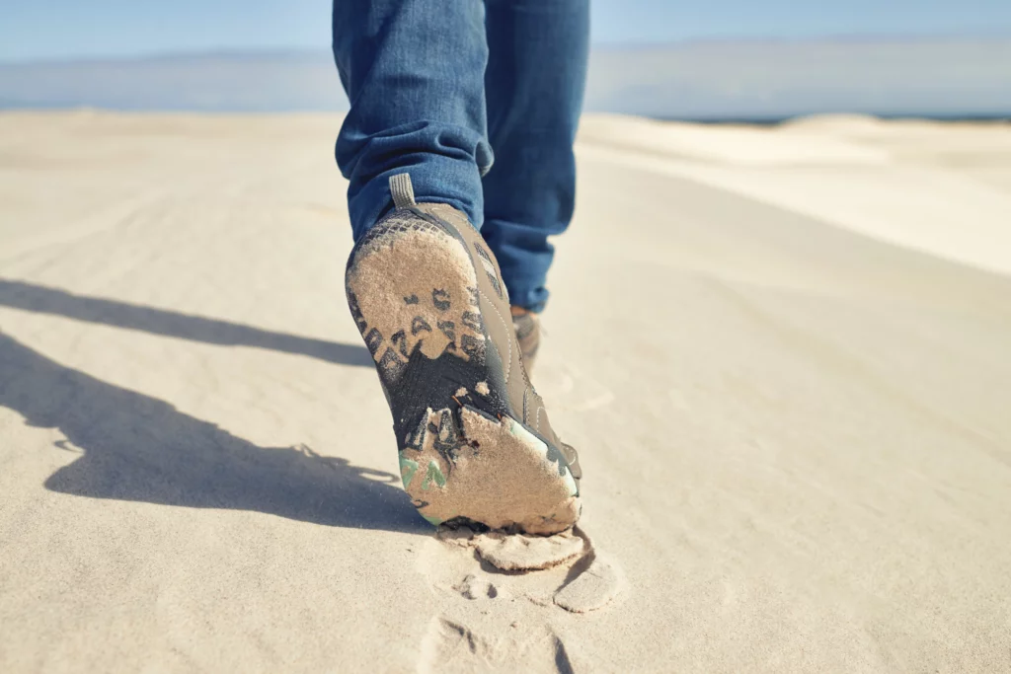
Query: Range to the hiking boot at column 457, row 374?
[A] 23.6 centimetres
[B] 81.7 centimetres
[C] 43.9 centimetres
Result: B
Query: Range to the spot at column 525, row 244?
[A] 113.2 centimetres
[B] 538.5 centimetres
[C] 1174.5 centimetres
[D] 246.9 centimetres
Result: A
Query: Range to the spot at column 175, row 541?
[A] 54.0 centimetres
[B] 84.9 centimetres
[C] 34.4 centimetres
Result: B
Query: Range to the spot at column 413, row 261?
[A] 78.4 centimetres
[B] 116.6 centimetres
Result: A
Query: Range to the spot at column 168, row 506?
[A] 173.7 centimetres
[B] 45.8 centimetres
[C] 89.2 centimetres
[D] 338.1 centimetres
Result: C
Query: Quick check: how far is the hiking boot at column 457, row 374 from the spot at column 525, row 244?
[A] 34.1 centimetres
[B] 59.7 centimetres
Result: A
